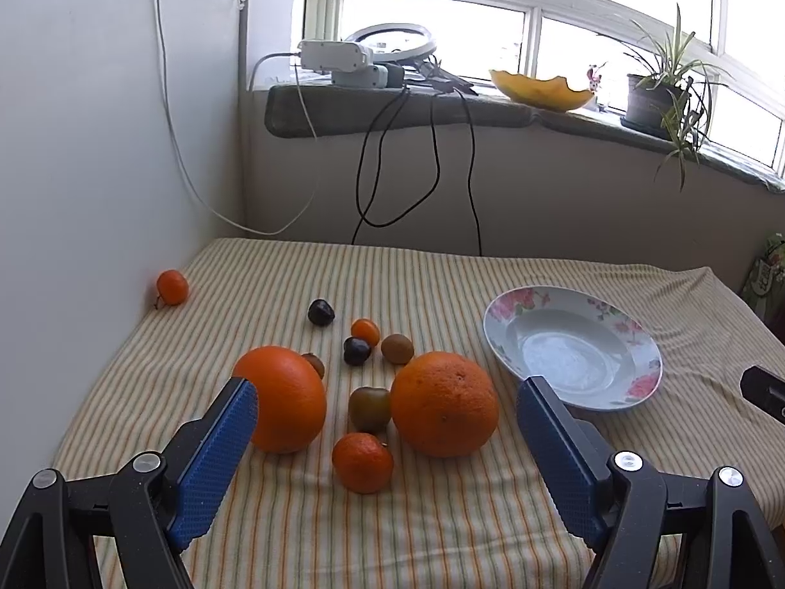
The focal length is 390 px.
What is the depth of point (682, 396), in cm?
29.2
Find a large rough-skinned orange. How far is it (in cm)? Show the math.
Position in the image: (443, 395)
Endpoints: (390, 404), (498, 404)
Apparent size = 498 - 390 = 108 px
Real size ≈ 7.0 cm
Depth = focal length * real size / apparent size = 390 * 7.0 / 108 = 25.3 cm
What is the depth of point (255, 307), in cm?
38.7
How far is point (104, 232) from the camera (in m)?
0.282
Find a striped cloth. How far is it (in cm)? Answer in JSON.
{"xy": [311, 574], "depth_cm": 17.0}
